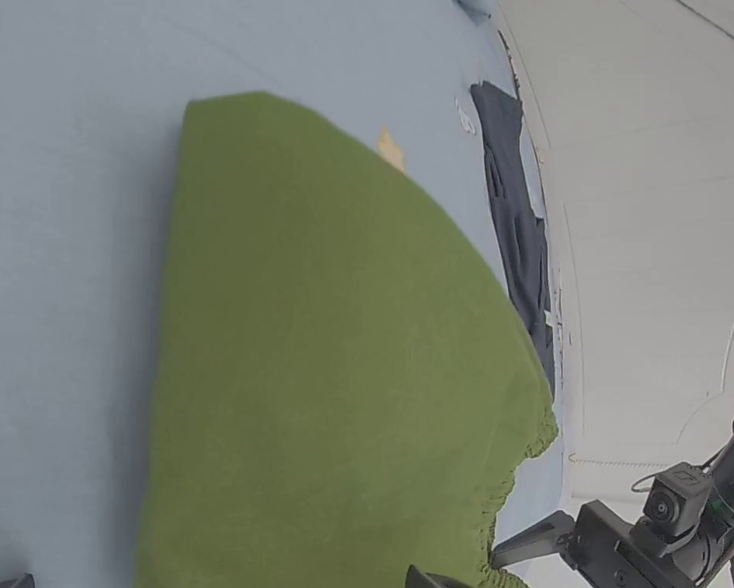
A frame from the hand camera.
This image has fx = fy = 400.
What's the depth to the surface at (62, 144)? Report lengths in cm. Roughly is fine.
8 cm.
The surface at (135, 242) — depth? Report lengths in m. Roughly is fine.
0.10 m.
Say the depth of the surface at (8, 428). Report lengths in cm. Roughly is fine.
6 cm.
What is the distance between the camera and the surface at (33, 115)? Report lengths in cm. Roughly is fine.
8 cm.
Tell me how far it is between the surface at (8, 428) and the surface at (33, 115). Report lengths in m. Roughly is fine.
0.08 m.
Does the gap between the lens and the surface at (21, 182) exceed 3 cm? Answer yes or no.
Yes.
